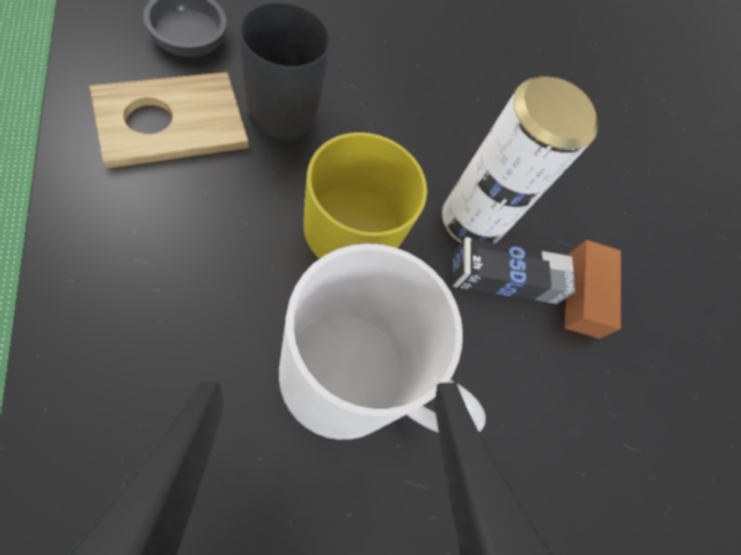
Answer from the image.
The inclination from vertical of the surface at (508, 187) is 0 deg.
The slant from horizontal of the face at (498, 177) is 90 deg.
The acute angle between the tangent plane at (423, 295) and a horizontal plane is 90 deg.
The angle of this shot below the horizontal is 64 deg.
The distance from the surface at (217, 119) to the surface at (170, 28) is 10.6 cm.
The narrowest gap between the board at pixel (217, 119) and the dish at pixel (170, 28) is 2.2 cm.
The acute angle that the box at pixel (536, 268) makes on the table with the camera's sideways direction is 5 deg.
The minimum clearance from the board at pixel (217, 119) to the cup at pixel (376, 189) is 6.8 cm.
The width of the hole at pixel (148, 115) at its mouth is 3.5 cm.
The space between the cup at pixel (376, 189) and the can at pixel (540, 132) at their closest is 3.4 cm.
